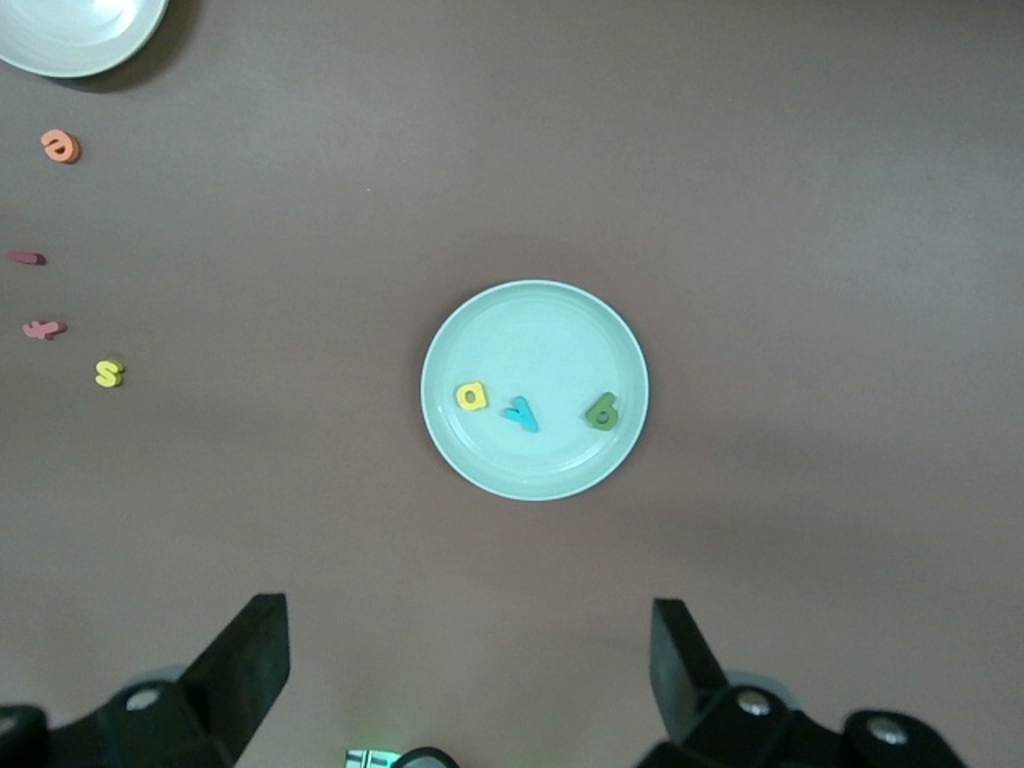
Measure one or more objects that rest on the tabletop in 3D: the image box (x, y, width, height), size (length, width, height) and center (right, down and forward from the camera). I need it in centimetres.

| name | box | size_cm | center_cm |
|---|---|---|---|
| turquoise plate | [421, 280, 227, 221] | [19.4, 19.3, 1.8] | [2.0, 0.7, 55.6] |

